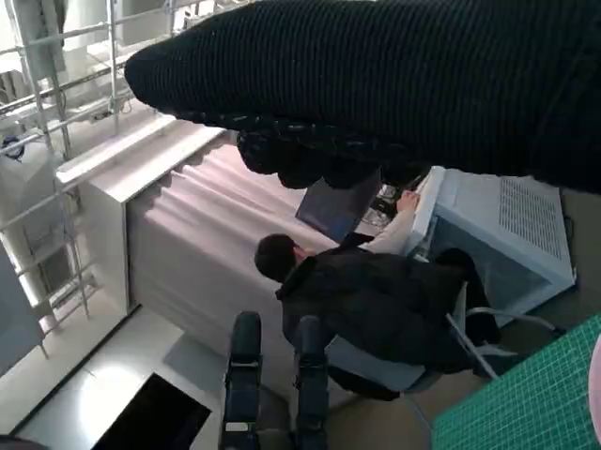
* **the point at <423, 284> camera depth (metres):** 1.17
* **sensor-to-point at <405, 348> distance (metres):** 1.12
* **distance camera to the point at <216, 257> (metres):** 2.79
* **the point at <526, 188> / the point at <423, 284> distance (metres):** 1.03
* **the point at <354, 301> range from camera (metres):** 1.19
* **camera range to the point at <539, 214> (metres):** 1.70
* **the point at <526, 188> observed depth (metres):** 1.82
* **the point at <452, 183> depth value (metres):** 1.67
